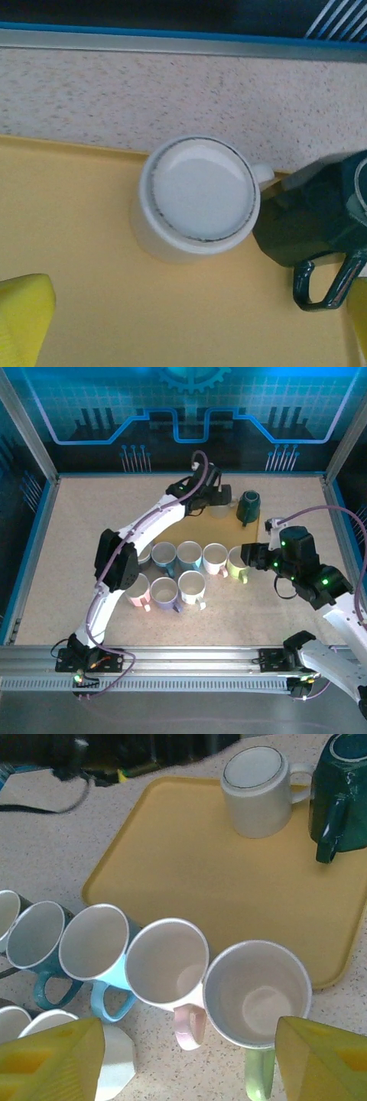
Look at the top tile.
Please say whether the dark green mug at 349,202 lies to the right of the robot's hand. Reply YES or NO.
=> YES
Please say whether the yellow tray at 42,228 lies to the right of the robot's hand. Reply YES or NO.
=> NO
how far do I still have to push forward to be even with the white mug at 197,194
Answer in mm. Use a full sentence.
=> Along the gripper's pointing direction, the white mug at 197,194 lies ahead of the fingertips by 95 mm.
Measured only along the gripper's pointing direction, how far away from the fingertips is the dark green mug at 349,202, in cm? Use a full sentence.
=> Moving straight along its axis, the tool tip reaches the level of the dark green mug at 349,202 after 8.9 cm.
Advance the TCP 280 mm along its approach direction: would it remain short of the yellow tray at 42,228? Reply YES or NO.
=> NO
